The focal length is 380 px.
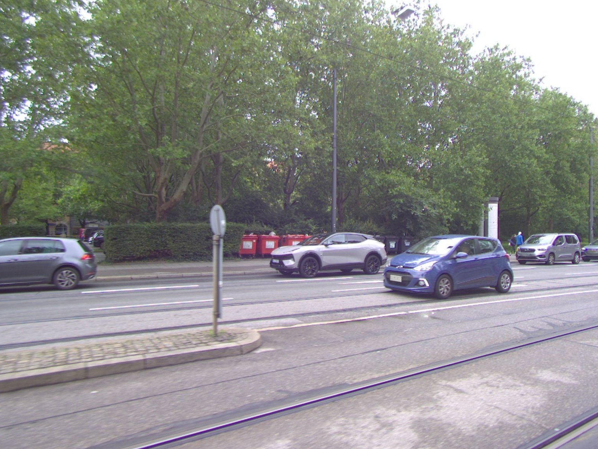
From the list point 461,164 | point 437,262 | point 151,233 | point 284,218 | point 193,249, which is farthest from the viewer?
point 461,164

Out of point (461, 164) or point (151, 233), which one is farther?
point (461, 164)

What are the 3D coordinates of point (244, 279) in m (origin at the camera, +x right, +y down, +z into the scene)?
(-1.75, 1.70, 12.06)

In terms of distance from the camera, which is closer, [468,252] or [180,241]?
[468,252]

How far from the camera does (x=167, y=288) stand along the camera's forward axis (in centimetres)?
991

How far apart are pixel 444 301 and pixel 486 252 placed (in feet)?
8.96

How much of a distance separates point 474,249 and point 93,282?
11090 millimetres

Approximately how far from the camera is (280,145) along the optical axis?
18.4 meters

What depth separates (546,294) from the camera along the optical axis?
9176 mm

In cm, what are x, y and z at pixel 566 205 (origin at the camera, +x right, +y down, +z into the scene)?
(2649, -183, 3830)

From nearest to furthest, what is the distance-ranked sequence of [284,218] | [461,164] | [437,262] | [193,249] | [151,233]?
[437,262], [151,233], [193,249], [284,218], [461,164]

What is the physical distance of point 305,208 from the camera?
30.2 metres

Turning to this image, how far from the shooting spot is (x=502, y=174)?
1508 inches

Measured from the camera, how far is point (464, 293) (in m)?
9.56

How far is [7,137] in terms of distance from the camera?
13.7m

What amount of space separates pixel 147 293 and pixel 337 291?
15.2 feet

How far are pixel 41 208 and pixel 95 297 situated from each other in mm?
72121

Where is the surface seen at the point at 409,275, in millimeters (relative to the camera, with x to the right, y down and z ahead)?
(2681, 1198, 9280)

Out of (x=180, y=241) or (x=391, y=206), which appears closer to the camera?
(x=180, y=241)

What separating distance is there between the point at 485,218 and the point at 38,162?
3070 cm

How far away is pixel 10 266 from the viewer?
9670 mm

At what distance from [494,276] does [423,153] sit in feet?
71.6

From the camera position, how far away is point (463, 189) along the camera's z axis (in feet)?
104
